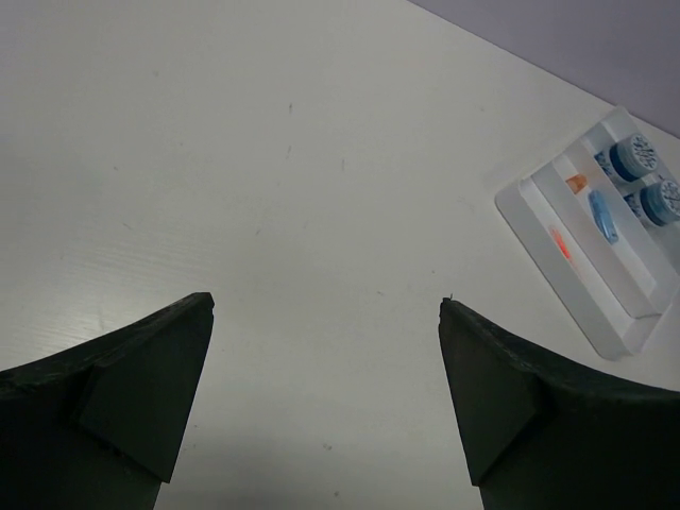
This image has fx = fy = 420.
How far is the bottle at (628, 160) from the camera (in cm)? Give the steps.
Physical size ~ 6.1 cm
Opposite edges: (618, 142), (638, 178)
Size in the image = sqrt((638 - 618)**2 + (178 - 142)**2) = 41 px
Distance from the camera = focal length * physical size / size in the image = 420 * 6.1 / 41 = 62.5 cm
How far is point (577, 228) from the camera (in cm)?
58.0
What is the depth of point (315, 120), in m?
0.479
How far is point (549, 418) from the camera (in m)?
0.069
